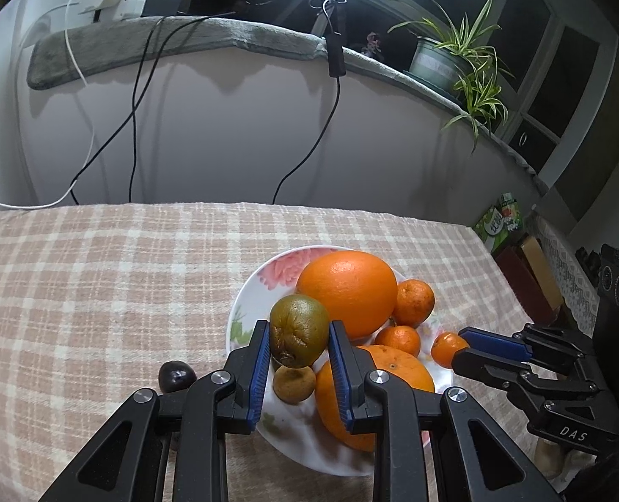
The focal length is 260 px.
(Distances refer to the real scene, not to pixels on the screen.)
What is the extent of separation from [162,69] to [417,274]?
1.383 feet

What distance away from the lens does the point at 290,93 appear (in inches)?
12.95

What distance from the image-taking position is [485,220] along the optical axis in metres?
0.73

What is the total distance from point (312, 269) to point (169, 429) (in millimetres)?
129

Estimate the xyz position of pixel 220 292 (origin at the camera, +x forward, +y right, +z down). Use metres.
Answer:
(0.197, -0.071, 0.033)

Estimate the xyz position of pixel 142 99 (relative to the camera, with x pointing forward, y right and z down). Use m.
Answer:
(0.257, -0.224, -0.212)

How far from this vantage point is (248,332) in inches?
6.14

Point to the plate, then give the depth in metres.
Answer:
(249, 294), 0.168 metres

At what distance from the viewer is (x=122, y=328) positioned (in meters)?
0.14

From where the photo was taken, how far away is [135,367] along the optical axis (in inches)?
5.20

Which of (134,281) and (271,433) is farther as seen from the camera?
(134,281)

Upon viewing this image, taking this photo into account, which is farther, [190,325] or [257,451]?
[190,325]

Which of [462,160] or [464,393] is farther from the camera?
[462,160]

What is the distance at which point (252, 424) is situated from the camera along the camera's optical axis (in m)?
0.06

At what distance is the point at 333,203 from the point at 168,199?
321mm

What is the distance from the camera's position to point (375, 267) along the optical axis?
173 mm

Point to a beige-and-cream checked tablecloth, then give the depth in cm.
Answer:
(94, 285), 15.4 cm

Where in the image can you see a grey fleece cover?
[178,35]

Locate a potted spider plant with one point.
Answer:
[453,61]

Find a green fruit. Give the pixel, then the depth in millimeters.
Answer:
[299, 336], 106 millimeters

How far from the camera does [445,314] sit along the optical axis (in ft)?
0.87

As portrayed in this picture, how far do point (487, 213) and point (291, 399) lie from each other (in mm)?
882

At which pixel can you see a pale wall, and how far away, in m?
[221,141], 0.354 m
